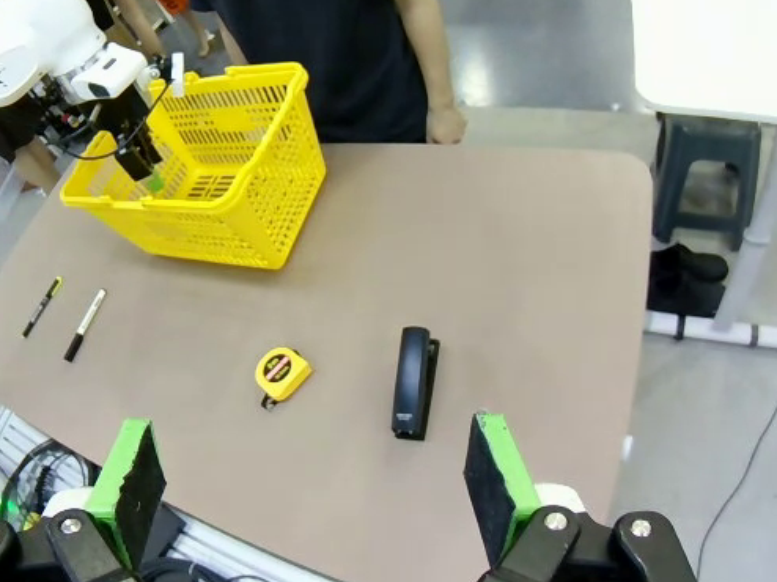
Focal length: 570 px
Looking at the picture, what's the actual width of the round yellow tape measure at (282, 370)? -> approx. 59 mm
What's the distance from my viewpoint to the black stapler at (419, 351)? -> approx. 586 mm
Distance of the round yellow tape measure at (282, 370) from the lens? -> approx. 678 mm
Find the depth of the yellow basket at (230, 202). -> approx. 639 mm
